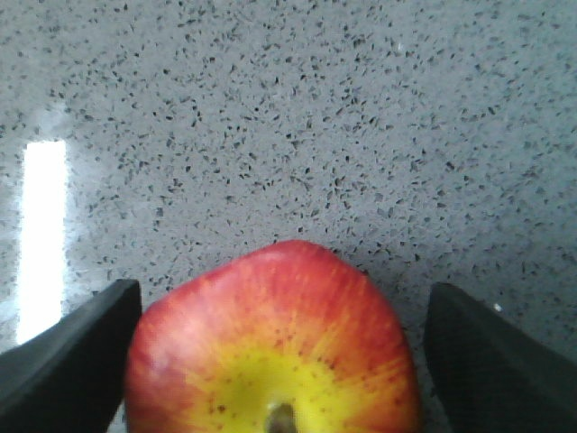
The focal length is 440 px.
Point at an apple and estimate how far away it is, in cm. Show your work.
Pixel: (281, 342)
Endpoints: (133, 336), (404, 336)
Apparent span = 404 - 133 = 271 px
Actual span ≈ 6.0 cm
Depth = focal length × actual span / apparent span = 440 × 6.0 / 271 = 9.7 cm
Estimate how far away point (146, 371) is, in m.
0.094
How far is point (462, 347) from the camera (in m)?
0.096
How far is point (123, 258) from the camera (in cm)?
15.7
